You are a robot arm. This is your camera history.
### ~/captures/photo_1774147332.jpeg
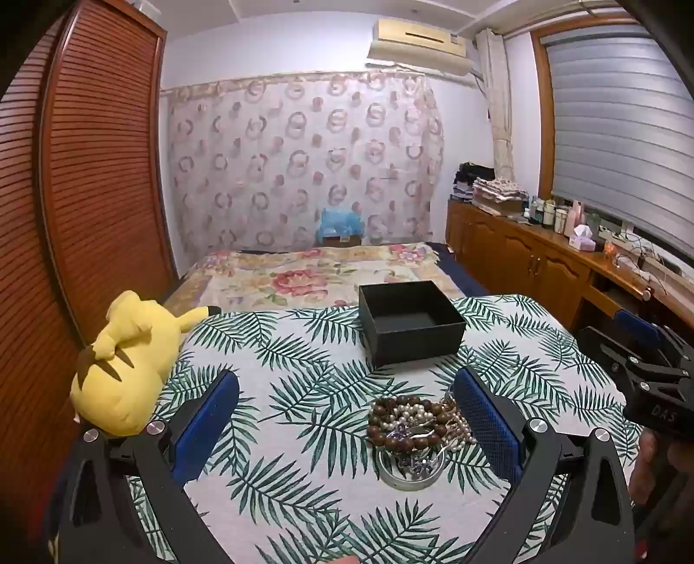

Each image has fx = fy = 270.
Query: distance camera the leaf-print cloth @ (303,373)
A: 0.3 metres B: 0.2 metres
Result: A
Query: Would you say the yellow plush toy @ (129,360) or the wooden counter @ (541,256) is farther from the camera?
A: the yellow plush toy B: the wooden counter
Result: B
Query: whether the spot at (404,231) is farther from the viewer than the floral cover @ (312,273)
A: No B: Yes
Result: B
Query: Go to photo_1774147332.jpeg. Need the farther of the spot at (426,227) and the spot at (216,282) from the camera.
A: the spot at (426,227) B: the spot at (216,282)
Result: A
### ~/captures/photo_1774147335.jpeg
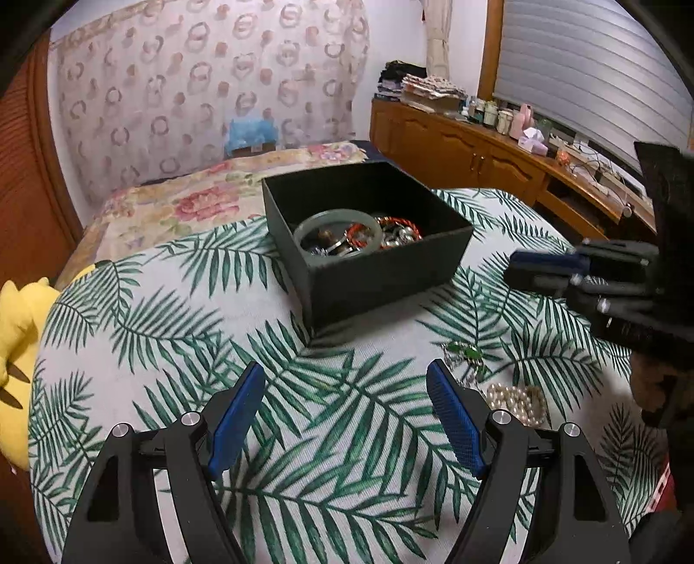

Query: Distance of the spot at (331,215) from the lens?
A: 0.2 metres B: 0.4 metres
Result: A
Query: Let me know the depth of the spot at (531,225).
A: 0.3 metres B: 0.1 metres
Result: A
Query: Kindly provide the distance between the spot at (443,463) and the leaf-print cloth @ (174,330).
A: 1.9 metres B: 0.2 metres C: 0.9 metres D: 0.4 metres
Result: B
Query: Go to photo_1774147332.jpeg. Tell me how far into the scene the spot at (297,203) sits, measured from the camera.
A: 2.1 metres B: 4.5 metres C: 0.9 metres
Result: A
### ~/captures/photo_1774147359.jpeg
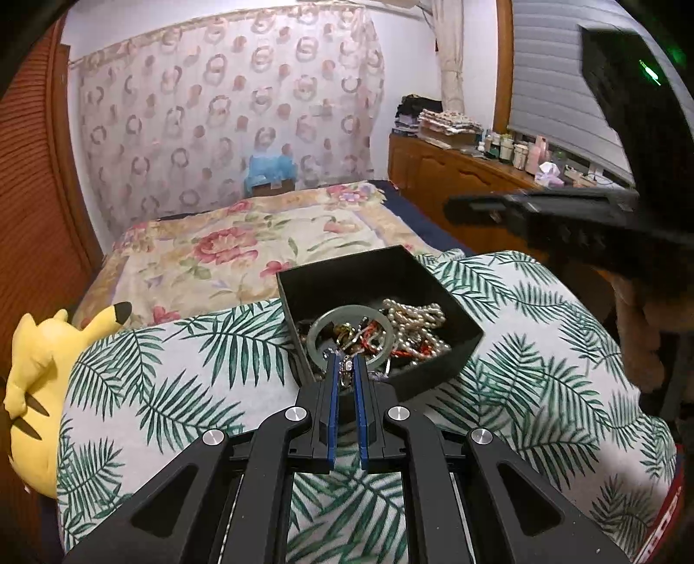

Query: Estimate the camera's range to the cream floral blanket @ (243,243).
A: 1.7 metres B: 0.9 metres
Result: B
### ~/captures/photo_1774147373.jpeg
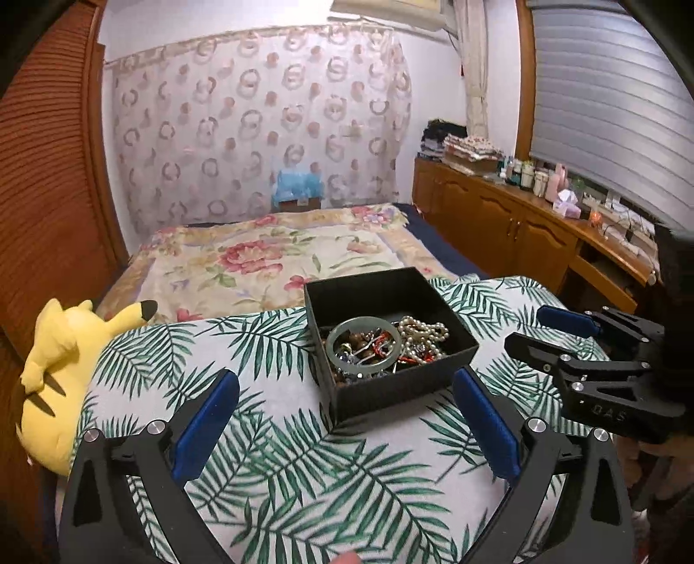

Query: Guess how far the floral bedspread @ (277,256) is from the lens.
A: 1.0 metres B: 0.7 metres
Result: A
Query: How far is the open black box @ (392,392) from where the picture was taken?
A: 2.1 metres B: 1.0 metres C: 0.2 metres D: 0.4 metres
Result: C
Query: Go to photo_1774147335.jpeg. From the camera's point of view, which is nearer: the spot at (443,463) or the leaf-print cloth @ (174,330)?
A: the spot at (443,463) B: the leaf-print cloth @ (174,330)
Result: A
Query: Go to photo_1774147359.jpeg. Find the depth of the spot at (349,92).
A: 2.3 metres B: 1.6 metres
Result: B
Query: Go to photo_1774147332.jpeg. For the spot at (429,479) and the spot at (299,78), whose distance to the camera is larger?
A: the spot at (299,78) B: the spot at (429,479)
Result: A
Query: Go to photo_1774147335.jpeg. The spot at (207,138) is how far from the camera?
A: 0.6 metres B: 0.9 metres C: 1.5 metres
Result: C
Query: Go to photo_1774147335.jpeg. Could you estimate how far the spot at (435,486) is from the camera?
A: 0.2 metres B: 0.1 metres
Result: B
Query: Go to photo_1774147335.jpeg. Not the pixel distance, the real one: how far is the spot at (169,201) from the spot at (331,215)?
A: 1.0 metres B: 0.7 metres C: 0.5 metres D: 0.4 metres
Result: A
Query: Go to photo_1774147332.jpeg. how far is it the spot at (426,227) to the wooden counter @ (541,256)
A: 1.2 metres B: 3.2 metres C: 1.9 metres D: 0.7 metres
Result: A
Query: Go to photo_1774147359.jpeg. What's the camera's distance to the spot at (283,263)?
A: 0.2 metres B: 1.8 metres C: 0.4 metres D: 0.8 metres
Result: D
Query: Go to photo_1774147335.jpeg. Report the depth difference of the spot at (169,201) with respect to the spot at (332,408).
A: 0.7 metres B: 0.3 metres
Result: A
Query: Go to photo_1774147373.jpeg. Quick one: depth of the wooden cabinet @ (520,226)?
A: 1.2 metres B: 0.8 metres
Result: A
